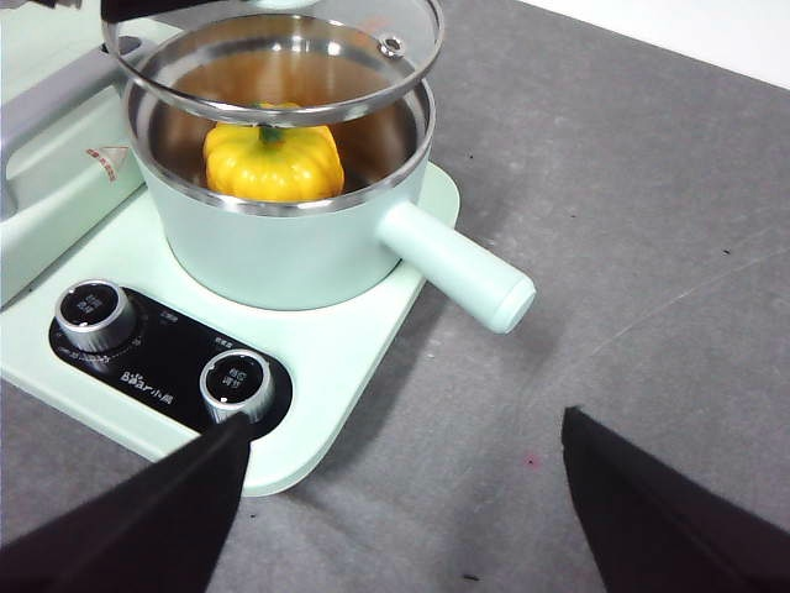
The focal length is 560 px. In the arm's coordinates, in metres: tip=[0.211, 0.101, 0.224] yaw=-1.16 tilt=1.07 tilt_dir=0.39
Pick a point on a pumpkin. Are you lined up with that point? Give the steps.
Pumpkin: at (267, 163)
Going straight down, the gripper lands: below the picture
Error right in the picture ≈ -0.076 m
Error up in the picture ≈ 0.202 m
Picture right, in the arm's axes = (cos(yaw), sin(yaw)) = (cos(-1.16), sin(-1.16)) = (0.399, -0.917)
Picture up, in the arm's axes = (-sin(yaw), cos(yaw)) = (0.917, 0.399)
Move = error right · picture right + error up · picture up = -0.076 · (0.399, -0.917) + 0.202 · (0.917, 0.399) = (0.155, 0.150) m
Goal = tip + move = (0.211, 0.101) + (0.155, 0.150) = (0.366, 0.251) m
Distance to move = √(0.155² + 0.150²) = 0.216 m
Lined up (within 0.02 m)? 0.216 ≥ 0.02, so no
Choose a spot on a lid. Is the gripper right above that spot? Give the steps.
Lid: at (341, 58)
Going straight down, the gripper lands: below the picture
Error right in the picture ≈ -0.038 m
Error up in the picture ≈ 0.268 m
Picture right, in the arm's axes = (cos(yaw), sin(yaw)) = (cos(-1.16), sin(-1.16)) = (0.399, -0.917)
Picture up, in the arm's axes = (-sin(yaw), cos(yaw)) = (0.917, 0.399)
Move = error right · picture right + error up · picture up = -0.038 · (0.399, -0.917) + 0.268 · (0.917, 0.399) = (0.231, 0.142) m
Goal = tip + move = (0.211, 0.101) + (0.231, 0.142) = (0.442, 0.243) m
Distance to move = √(0.231² + 0.142²) = 0.271 m
Lined up (within 0.02 m)? 0.271 ≥ 0.02, so no
